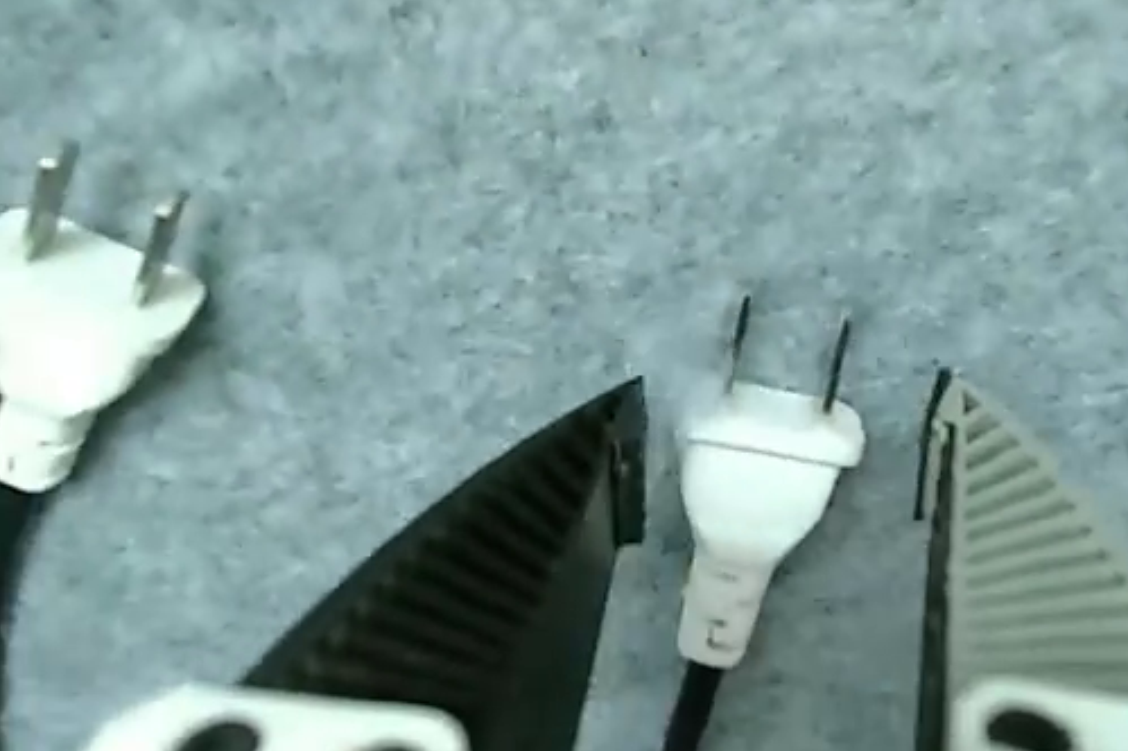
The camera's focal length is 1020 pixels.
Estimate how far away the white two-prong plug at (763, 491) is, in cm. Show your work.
Actual span ≈ 2.0 cm
Edges: (681, 442), (817, 523)
Apparent span = √((817 - 681)² + (523 - 442)²) = 158 px
Distance from the camera = focal length × actual span / apparent span = 1020 × 2.0 / 158 = 12.9 cm
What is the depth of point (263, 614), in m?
0.153
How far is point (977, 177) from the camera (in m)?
0.120
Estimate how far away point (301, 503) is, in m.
0.144
